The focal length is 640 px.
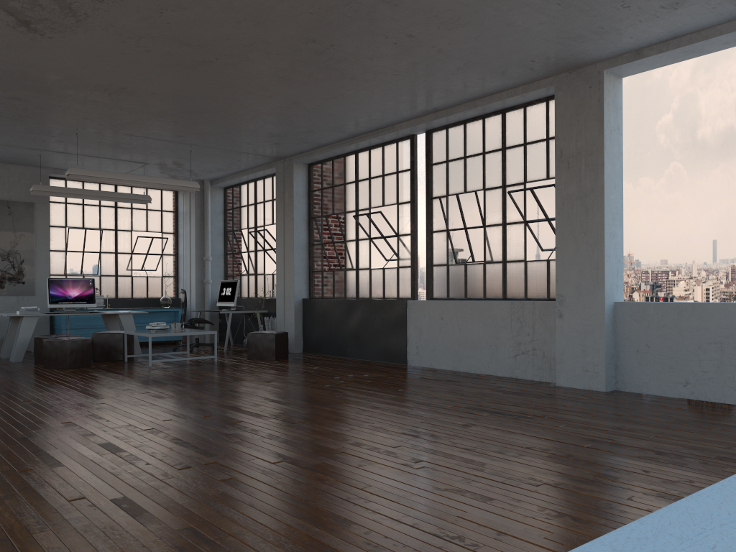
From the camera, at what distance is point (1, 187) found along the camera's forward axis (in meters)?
11.0

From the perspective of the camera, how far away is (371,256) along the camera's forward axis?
141 feet

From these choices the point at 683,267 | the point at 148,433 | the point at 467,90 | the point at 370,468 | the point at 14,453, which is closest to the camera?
the point at 370,468

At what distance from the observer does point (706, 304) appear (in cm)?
571

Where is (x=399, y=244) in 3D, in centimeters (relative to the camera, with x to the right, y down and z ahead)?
(45, -71, 904)

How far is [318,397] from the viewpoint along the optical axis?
605cm

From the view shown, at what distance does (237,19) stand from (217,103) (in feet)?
7.98

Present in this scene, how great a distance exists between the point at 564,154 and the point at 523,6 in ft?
6.37

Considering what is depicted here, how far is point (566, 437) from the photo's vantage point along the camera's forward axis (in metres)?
4.32

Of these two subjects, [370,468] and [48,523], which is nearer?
[48,523]

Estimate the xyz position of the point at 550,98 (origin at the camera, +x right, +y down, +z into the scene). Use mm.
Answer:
(2026, -2176, 7086)

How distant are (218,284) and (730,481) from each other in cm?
1307

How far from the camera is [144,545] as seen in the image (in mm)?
2492

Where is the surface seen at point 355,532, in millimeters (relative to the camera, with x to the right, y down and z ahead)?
(-52, 984, 2628)

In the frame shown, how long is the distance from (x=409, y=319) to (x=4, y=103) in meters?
5.64

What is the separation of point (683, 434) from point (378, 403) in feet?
8.06

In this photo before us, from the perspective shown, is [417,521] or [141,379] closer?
[417,521]

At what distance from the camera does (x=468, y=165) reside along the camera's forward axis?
8.05m

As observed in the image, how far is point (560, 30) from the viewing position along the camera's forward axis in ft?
18.2

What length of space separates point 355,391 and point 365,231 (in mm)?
3604

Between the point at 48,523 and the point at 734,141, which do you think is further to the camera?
the point at 734,141

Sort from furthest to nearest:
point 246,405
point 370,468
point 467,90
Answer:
point 467,90
point 246,405
point 370,468

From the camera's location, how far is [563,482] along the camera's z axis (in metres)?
3.30
